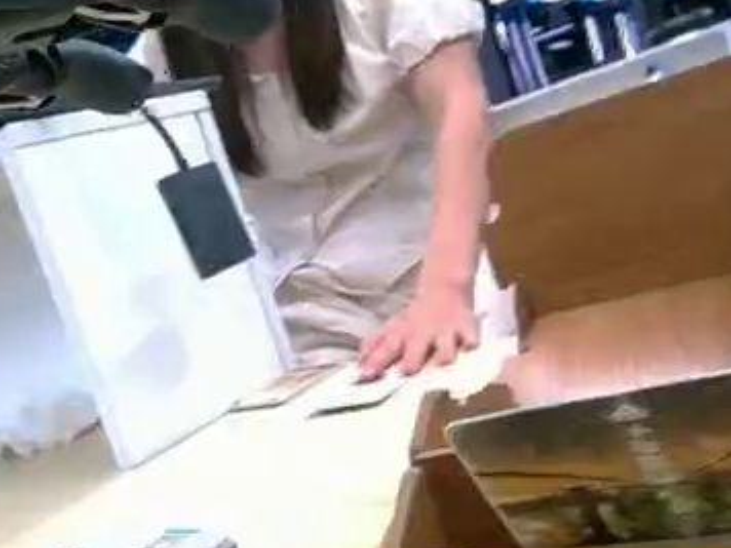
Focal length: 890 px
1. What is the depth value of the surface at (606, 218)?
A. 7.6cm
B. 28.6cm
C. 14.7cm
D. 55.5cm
B.
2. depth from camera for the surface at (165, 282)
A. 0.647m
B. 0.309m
A.
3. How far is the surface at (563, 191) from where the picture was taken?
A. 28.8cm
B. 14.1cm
A.
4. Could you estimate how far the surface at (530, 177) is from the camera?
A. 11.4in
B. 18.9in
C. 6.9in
A.
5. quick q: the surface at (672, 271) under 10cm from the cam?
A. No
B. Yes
A.
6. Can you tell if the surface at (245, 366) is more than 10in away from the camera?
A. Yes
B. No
A.
